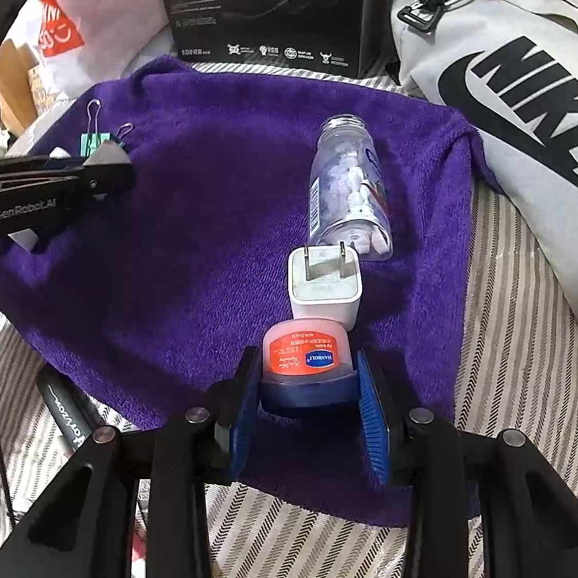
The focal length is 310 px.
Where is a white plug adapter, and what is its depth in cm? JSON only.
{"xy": [325, 286], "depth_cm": 11.5}
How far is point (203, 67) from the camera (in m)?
0.27
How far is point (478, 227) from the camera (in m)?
0.17
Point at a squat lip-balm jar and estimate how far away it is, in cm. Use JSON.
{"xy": [307, 363], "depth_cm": 10.5}
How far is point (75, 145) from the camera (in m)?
0.21
